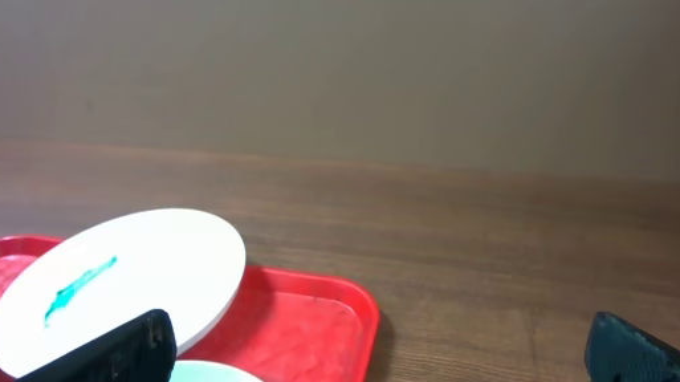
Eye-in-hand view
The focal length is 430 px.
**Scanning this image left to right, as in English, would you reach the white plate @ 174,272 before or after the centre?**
Before

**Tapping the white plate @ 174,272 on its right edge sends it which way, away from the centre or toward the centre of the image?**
Away from the centre

